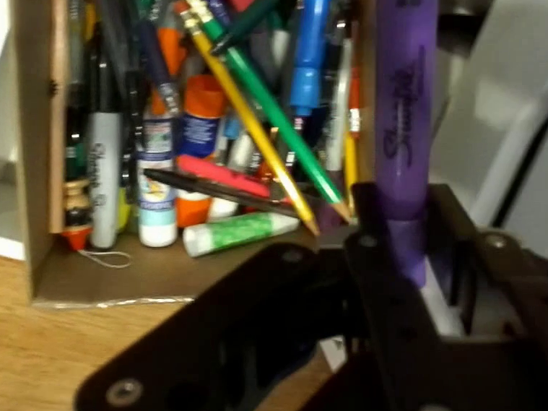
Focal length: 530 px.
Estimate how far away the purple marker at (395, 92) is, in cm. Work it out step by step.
Physical span ≈ 1.6 cm
Edge pixels: (376, 92), (432, 94)
Span in the image = √((432 - 376)² + (94 - 92)²) = 56 px
Distance = focal length × physical span / span in the image = 530 × 1.6 / 56 = 15.1 cm
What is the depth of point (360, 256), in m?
0.122
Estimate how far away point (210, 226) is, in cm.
34.0
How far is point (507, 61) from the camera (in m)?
0.336
